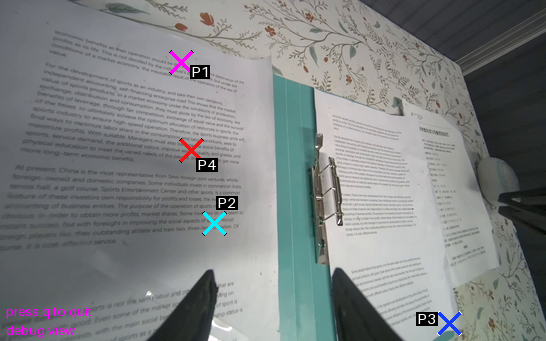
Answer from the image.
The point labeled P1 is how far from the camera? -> 182 mm
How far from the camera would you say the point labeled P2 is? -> 162 mm
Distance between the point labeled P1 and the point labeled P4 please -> 82 mm
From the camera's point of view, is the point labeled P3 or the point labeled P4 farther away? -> the point labeled P3
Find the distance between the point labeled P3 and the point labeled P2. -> 347 mm
